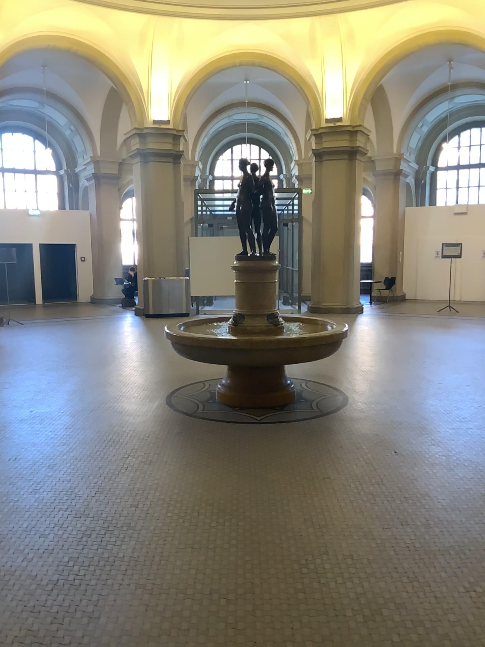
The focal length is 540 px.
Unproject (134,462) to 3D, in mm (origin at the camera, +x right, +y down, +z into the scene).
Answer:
(-802, 1089, 3992)

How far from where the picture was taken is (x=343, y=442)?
439 cm

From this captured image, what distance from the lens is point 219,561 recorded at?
8.89ft

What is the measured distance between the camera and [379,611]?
2330mm

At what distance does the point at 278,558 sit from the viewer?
2.73 meters

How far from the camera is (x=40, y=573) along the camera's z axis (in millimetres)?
2611

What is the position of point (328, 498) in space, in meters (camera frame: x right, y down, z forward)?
(0.55, 1.15, 3.41)

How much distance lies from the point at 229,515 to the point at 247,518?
109mm

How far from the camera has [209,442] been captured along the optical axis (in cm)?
442

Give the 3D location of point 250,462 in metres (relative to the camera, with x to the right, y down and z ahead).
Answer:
(0.06, 1.09, 4.00)

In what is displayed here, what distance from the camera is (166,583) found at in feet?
8.30

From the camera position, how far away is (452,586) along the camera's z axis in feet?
8.20

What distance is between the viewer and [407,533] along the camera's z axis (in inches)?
117

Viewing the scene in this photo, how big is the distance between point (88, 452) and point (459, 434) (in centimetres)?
304

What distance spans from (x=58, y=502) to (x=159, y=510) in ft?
2.16
